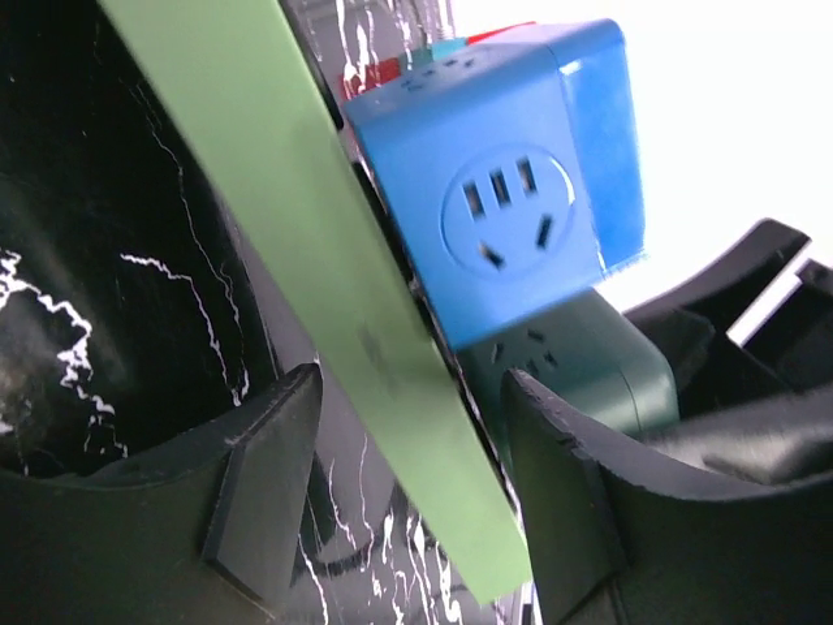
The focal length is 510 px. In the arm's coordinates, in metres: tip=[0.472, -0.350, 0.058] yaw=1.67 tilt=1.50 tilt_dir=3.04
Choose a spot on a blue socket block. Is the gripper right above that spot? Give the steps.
Blue socket block: pixel (499, 149)
Where the gripper would land: (411, 383)
Offset right in the image ≈ -0.056 m, after correcting for the viewing angle (in raw pixels, the point is right of the landing spot)
Offset up in the image ≈ 0.027 m
Image right, in the arm's axes = (cos(yaw), sin(yaw)) = (cos(1.67), sin(1.67)) = (-0.099, 0.995)
Image up, in the arm's axes = (-sin(yaw), cos(yaw)) = (-0.995, -0.099)
Move = offset right · image right + offset up · image up = -0.056 · (-0.099, 0.995) + 0.027 · (-0.995, -0.099) = (-0.021, -0.058) m
Goal = tip + move = (0.472, -0.350) + (-0.021, -0.058) = (0.451, -0.408) m
Distance to move = √((-0.021)² + (-0.058)²) = 0.062 m
Lined up (within 0.02 m)? 0.062 ≥ 0.02, so no
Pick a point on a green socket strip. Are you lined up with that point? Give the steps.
Green socket strip: pixel (224, 65)
Where the gripper would land: (411, 383)
Offset right in the image ≈ -0.086 m
Offset up in the image ≈ 0.035 m
Image right, in the arm's axes = (cos(yaw), sin(yaw)) = (cos(1.67), sin(1.67)) = (-0.099, 0.995)
Image up, in the arm's axes = (-sin(yaw), cos(yaw)) = (-0.995, -0.099)
Move = offset right · image right + offset up · image up = -0.086 · (-0.099, 0.995) + 0.035 · (-0.995, -0.099) = (-0.026, -0.089) m
Goal = tip + move = (0.472, -0.350) + (-0.026, -0.089) = (0.446, -0.439) m
Distance to move = √((-0.026)² + (-0.089)²) = 0.093 m
Lined up (within 0.02 m)? 0.093 ≥ 0.02, so no
